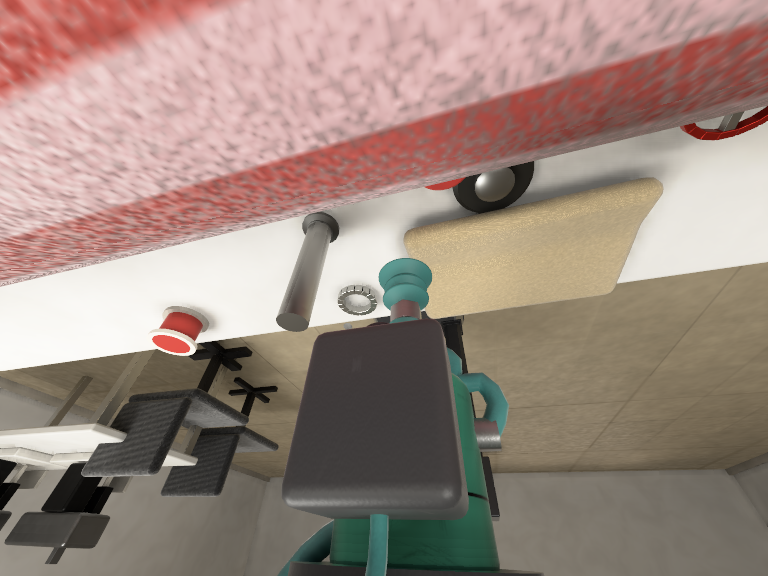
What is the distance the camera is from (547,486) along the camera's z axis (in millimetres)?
4850

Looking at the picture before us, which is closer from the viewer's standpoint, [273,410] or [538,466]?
[273,410]

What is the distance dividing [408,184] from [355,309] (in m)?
0.442

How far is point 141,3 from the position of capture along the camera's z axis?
7.2cm

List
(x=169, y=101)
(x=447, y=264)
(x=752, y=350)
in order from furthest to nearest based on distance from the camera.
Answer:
(x=752, y=350)
(x=447, y=264)
(x=169, y=101)

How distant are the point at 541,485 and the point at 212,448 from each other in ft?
17.227

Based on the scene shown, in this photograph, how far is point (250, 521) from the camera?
216.82 inches

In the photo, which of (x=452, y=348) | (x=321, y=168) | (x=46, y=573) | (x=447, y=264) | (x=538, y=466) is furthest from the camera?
(x=538, y=466)

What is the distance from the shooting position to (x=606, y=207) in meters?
0.353

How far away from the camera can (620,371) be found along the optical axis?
232.1 centimetres

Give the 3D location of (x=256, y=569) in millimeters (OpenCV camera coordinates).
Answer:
(-2270, 5012, 5166)

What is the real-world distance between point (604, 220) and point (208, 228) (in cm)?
43.8

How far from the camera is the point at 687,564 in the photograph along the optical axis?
12.882 ft

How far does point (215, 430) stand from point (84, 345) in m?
1.812

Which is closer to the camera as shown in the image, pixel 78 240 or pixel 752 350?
pixel 78 240

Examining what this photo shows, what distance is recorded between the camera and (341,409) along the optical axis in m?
0.057

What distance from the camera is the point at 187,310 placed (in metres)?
0.604

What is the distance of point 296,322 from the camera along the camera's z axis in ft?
1.062

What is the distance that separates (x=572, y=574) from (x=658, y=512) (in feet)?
5.220

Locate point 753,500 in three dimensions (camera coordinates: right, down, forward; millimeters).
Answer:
(5219, 3001, 4098)

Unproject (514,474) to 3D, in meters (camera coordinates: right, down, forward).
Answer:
(2.283, 3.262, 5.075)

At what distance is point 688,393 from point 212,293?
12.300ft
